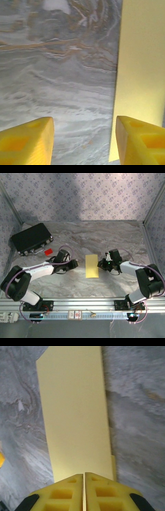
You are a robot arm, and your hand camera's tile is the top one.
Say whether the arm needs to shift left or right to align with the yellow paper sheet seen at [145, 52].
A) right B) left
A)

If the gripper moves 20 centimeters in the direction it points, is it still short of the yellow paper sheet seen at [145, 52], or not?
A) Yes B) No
B)

